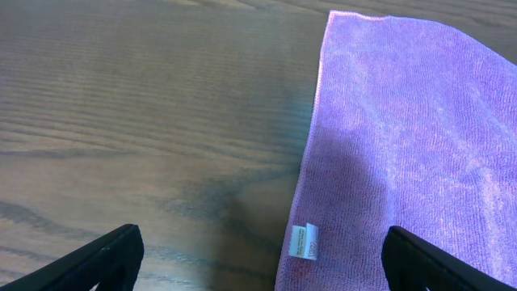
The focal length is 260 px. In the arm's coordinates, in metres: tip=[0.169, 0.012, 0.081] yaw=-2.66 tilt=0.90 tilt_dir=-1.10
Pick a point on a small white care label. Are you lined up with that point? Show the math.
Small white care label: at (304, 235)
Spot straight below the gripper: (256, 253)
Offset right in the picture ≈ 0.034 m
Offset up in the picture ≈ 0.013 m
Picture right, in the arm's axes = (cos(yaw), sin(yaw)) = (cos(-2.66), sin(-2.66)) = (-0.886, -0.463)
Picture up, in the arm's axes = (-sin(yaw), cos(yaw)) = (0.463, -0.886)
Move = offset right × picture right + offset up × picture up = 0.034 × (-0.886, -0.463) + 0.013 × (0.463, -0.886) = (-0.024, -0.027) m
Goal = tip + move = (0.169, 0.012) + (-0.024, -0.027) = (0.145, -0.015) m
Distance to move = √((-0.024)² + (-0.027)²) = 0.036 m
Lined up (within 0.02 m)? 0.036 ≥ 0.02, so no
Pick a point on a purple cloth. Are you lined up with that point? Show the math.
Purple cloth: at (409, 164)
Spot straight below the gripper: (256, 253)
Offset right in the picture ≈ 0.124 m
Offset up in the picture ≈ 0.069 m
Picture right, in the arm's axes = (cos(yaw), sin(yaw)) = (cos(-2.66), sin(-2.66)) = (-0.886, -0.463)
Picture up, in the arm's axes = (-sin(yaw), cos(yaw)) = (0.463, -0.886)
Move = offset right × picture right + offset up × picture up = 0.124 × (-0.886, -0.463) + 0.069 × (0.463, -0.886) = (-0.078, -0.119) m
Goal = tip + move = (0.169, 0.012) + (-0.078, -0.119) = (0.091, -0.107) m
Distance to move = √((-0.078)² + (-0.119)²) = 0.142 m
Lined up (within 0.02 m)? 0.142 ≥ 0.02, so no
